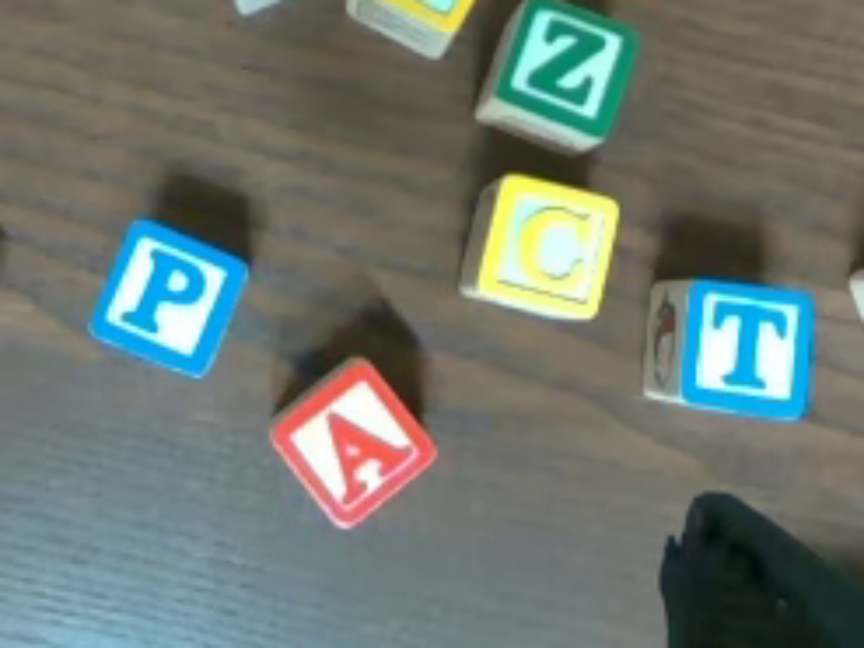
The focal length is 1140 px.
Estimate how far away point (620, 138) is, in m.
0.31
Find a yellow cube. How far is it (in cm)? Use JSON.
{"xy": [543, 225], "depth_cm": 27.6}
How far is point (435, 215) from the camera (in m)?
0.31
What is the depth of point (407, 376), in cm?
30.1
